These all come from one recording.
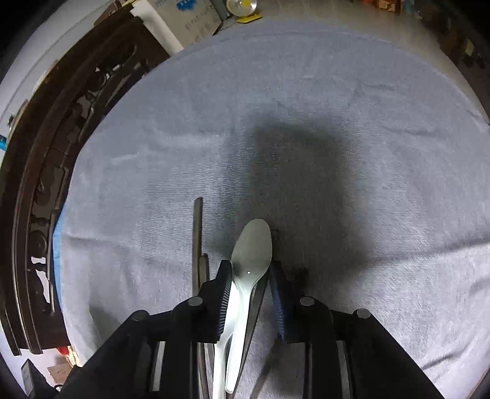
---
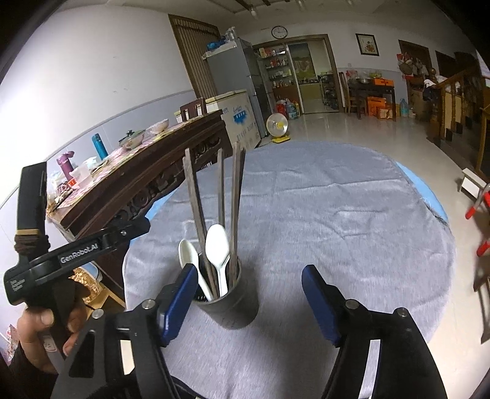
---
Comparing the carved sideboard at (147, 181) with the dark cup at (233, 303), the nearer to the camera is the dark cup.
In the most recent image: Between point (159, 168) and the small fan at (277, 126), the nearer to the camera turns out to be point (159, 168).
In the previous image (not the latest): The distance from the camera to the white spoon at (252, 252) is 12.9 cm.
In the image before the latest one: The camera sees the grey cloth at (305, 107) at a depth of 14.4 cm.
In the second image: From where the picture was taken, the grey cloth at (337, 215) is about 36.3 cm away.
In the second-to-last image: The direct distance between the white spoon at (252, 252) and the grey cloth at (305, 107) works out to 13.3 cm.
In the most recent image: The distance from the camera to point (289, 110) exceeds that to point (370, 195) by 317.3 cm.
